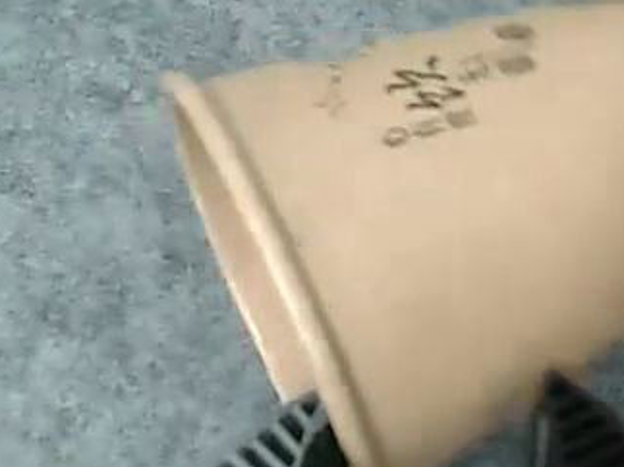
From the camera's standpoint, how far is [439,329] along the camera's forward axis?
0.11 m

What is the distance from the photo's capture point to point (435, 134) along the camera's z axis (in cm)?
11.5

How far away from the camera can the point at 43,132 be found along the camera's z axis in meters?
0.16

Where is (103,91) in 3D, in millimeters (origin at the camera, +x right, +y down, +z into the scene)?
(-37, -25, 163)

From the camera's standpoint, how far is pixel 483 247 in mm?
113

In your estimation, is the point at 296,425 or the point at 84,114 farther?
the point at 84,114

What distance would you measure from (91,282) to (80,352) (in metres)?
0.01

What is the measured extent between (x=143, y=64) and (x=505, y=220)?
8.0 cm

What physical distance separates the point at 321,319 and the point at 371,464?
0.02 m

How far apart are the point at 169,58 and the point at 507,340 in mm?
84

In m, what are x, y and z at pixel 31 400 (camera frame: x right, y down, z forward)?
(-0.047, 0.028, 0.154)

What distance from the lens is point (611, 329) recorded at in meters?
0.12

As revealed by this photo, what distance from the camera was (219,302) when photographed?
154 millimetres

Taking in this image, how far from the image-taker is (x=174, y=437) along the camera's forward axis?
0.15 m

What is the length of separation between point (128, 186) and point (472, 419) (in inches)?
2.99

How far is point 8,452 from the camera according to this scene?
0.502 feet

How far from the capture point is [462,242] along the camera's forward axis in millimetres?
112

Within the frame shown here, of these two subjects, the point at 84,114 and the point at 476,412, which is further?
the point at 84,114

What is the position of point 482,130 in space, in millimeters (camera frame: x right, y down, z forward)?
(23, -14, 116)

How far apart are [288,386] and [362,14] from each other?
0.229 feet

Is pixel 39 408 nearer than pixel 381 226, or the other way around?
pixel 381 226
